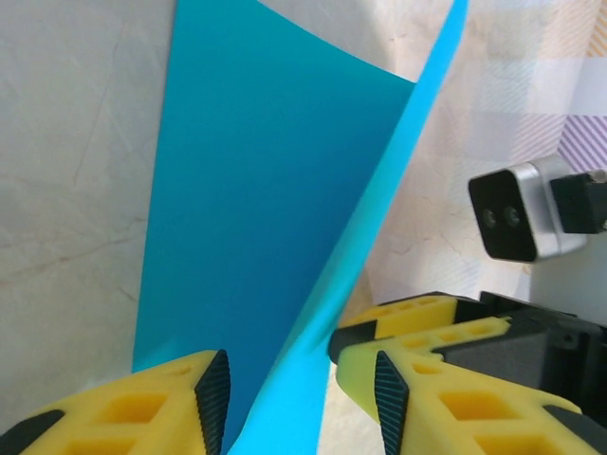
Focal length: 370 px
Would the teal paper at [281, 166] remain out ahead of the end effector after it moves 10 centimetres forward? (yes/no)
No
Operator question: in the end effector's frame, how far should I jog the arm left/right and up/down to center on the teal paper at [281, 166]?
Left: 0.6 centimetres, then up: 3.8 centimetres
